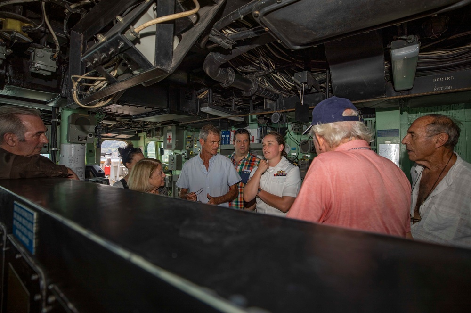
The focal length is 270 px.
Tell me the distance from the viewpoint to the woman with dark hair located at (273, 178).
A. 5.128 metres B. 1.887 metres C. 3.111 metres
B.
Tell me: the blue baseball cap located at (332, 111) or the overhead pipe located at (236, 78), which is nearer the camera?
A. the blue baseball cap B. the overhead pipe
A.
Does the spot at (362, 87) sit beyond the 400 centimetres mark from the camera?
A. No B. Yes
A.
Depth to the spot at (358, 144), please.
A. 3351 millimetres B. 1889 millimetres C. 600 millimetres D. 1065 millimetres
D.
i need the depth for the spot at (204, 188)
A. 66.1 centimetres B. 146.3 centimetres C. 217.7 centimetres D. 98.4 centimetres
C.
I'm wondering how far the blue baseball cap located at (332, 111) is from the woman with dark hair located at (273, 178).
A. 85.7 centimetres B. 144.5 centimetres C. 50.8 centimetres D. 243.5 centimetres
A.
